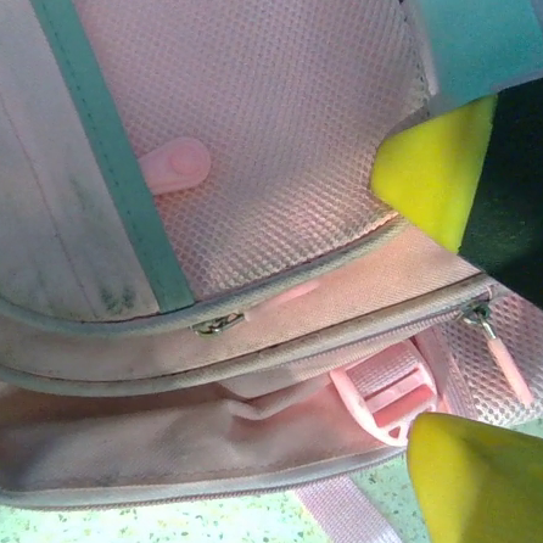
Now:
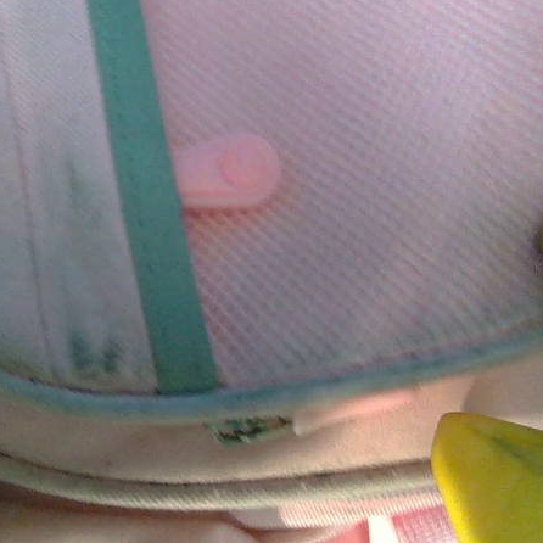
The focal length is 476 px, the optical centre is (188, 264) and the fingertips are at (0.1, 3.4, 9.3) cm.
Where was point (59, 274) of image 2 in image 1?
[83, 254]
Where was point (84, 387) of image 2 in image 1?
[115, 320]
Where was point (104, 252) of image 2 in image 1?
[109, 235]
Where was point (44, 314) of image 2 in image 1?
[80, 281]
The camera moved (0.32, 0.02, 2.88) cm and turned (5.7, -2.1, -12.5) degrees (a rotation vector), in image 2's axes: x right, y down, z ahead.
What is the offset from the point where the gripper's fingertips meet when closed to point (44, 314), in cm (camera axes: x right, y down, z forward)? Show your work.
In image 1: (80, 281)
Lens distortion: small
Corrected for the turn = (80, 281) rotated by (-5.7, 2.1, 12.5) degrees = (91, 306)
Disparity in x = 91 - 44 = 47 px
Pixels from centre = 91 - 188 = -97 px
Depth = (focal length * move right - pixels from centre * move ahead) / disparity = (476 * 0.32 - (-97) * 2.88) / 47 = (152.32 - (-279.36)) / 47 = 431.68 / 47 = 9.2 cm
Right of the camera = (x - centre x) * depth / focal length = (44 - 188) * 9.2 / 476 = -2.8 cm
Down from the camera = (y - centre y) * depth / focal length = (314 - 264) * 9.2 / 476 = 1.0 cm
From the fingertips = (right, down, depth) - fingertips = (-2.8, 1.0, 9.2) - (0.1, 3.4, 9.3) = (-2.9, -2.4, -0.1) cm
Between the fingers? no
